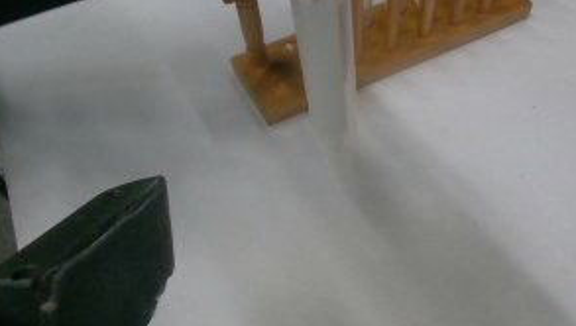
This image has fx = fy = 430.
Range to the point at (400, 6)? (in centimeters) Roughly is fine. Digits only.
28

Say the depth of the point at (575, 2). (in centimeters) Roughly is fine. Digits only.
34

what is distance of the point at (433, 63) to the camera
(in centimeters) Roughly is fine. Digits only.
32

